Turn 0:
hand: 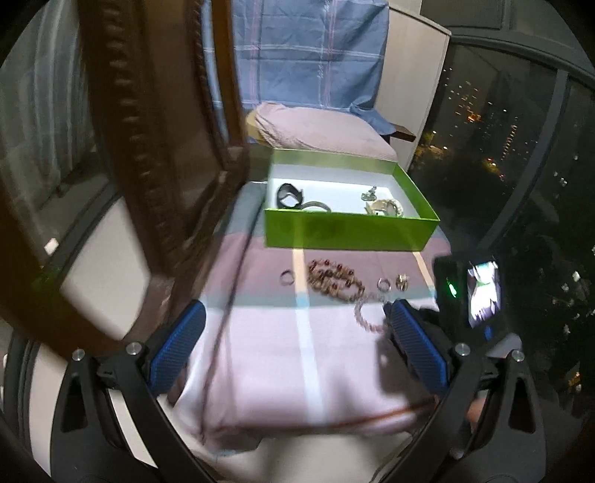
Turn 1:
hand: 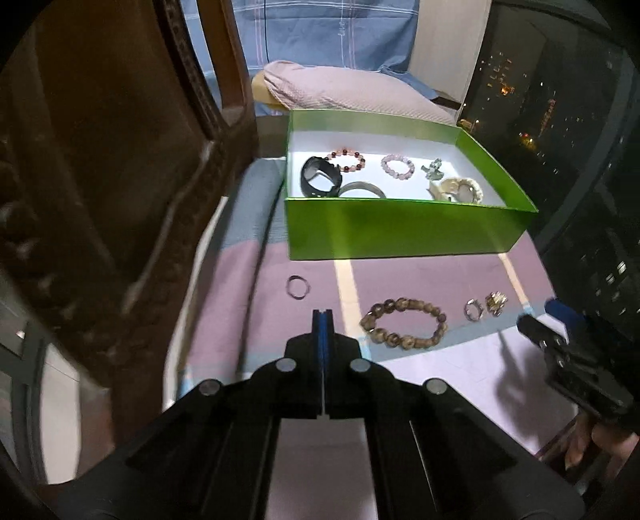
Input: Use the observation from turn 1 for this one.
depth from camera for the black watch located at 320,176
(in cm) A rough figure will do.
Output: 29 cm.
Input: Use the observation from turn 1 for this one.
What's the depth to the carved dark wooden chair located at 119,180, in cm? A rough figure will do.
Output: 8 cm.
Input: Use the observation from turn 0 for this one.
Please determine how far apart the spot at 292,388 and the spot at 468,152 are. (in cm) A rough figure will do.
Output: 113 cm.
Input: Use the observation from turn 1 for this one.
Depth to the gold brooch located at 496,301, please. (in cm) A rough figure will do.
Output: 20 cm.
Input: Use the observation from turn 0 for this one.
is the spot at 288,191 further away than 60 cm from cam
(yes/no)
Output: No.
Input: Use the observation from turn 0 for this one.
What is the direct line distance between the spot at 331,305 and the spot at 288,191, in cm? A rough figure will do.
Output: 23 cm.
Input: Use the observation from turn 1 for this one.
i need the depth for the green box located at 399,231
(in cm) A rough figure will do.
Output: 20 cm.
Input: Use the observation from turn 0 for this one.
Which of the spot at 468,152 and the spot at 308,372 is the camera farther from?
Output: The spot at 468,152.
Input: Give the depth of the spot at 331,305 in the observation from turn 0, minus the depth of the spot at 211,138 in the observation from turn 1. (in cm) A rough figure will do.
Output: 11 cm.
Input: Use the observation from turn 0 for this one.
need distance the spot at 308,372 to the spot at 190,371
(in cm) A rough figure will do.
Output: 12 cm.
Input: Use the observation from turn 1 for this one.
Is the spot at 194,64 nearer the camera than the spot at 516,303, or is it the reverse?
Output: The spot at 194,64.
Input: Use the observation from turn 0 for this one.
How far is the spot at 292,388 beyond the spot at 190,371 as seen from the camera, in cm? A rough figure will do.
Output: 3 cm.
